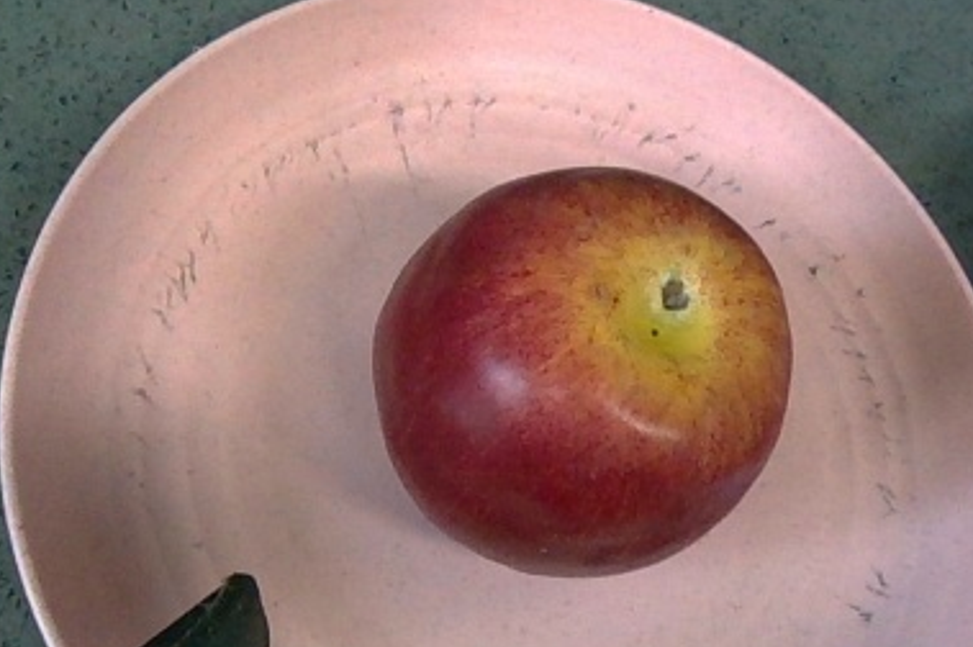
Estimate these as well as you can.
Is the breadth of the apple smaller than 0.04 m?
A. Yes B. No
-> B
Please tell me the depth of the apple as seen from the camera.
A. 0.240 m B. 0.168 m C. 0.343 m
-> B
